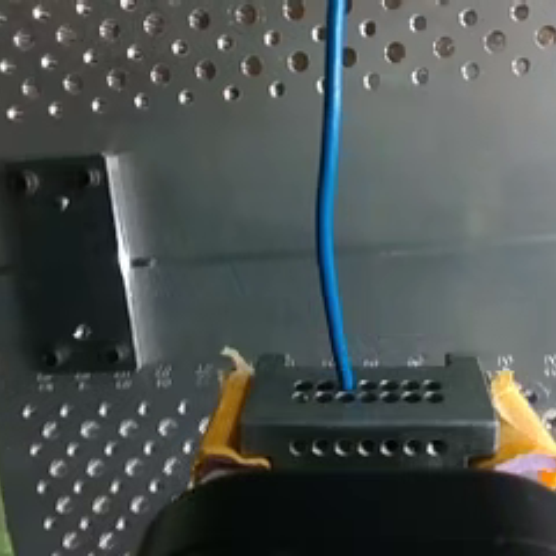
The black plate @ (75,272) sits 32 centimeters from the camera.
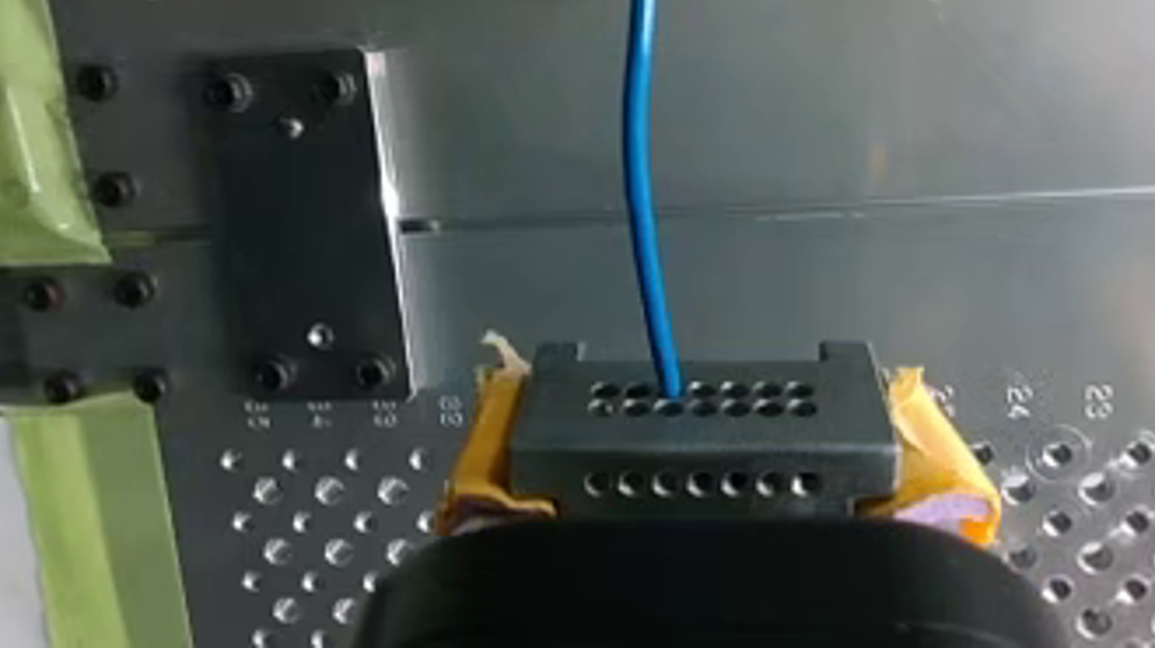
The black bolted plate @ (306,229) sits 30 centimeters from the camera.
